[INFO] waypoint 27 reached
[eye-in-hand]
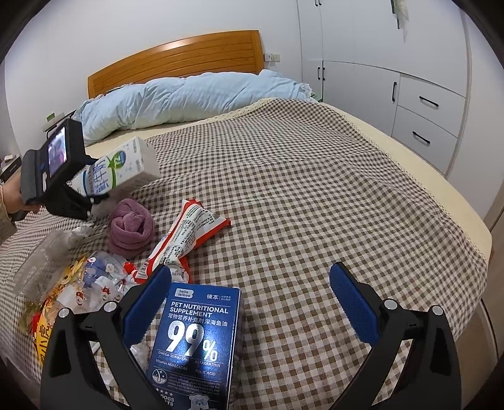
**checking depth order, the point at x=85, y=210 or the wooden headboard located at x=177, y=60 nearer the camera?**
point at x=85, y=210

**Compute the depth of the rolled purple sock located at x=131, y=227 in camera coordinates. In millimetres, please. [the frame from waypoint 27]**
236

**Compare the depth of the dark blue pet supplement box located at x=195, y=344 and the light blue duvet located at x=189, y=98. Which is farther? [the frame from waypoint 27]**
light blue duvet

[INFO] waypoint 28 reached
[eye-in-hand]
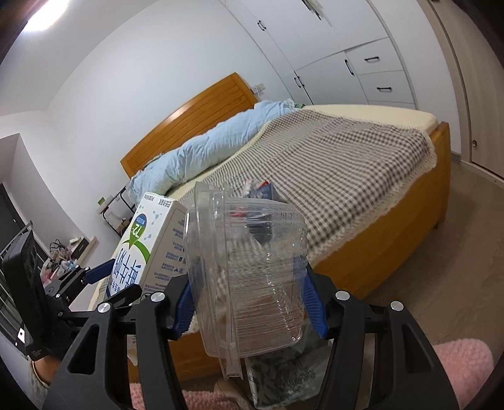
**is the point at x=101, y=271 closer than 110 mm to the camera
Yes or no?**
no

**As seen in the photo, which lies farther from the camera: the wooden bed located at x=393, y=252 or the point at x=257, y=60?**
point at x=257, y=60

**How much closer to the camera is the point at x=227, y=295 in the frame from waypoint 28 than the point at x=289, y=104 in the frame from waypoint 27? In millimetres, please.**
532

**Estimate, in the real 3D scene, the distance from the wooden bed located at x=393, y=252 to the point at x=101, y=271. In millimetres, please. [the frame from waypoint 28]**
649

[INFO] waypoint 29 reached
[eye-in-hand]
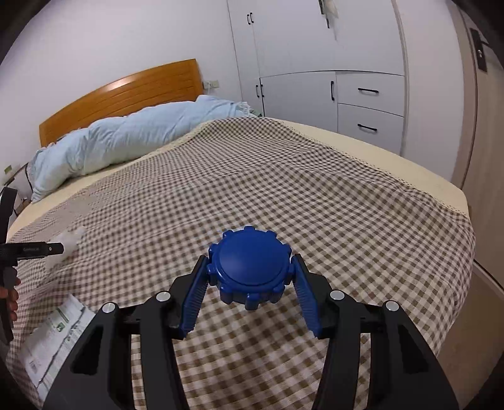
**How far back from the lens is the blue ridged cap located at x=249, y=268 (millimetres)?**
102

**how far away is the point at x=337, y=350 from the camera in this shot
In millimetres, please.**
45

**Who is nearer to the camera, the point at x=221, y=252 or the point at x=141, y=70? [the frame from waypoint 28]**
point at x=221, y=252

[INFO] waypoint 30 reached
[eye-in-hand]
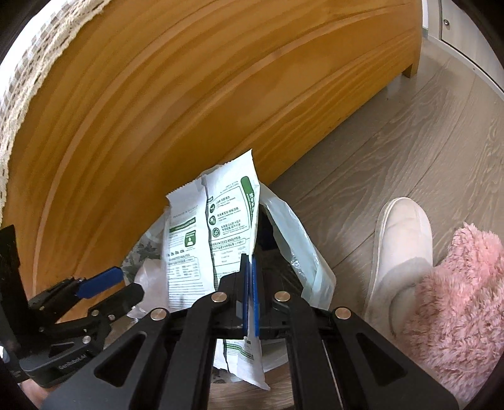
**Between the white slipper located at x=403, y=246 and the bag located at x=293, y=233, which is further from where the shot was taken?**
white slipper

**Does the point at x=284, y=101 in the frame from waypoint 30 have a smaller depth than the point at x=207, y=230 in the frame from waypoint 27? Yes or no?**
yes

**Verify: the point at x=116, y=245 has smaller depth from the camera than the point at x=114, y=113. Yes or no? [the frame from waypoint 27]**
yes

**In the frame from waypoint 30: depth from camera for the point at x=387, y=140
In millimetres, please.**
324

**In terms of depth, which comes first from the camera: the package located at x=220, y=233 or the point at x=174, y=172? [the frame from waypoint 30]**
package located at x=220, y=233

